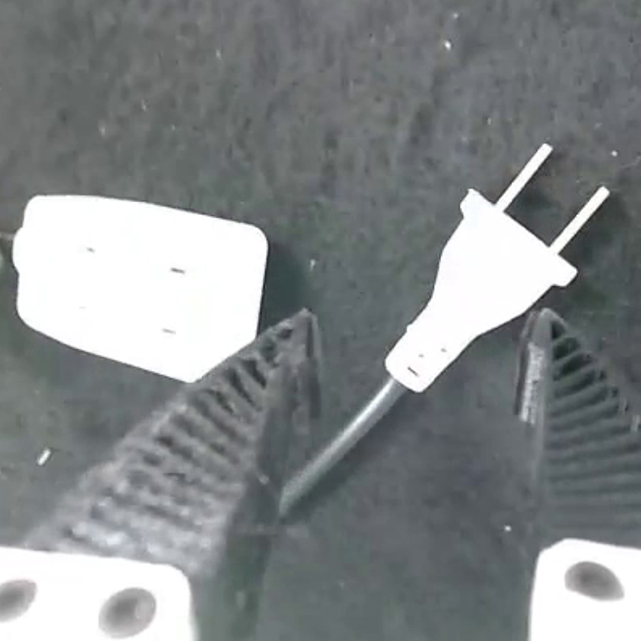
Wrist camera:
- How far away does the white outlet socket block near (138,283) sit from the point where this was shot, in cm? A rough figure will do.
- Around 14 centimeters.
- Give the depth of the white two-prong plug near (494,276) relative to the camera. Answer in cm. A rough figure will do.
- Around 14 centimeters.
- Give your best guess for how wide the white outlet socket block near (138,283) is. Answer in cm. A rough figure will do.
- Around 3 centimeters.
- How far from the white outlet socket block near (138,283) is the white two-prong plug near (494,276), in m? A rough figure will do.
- Around 0.07 meters.
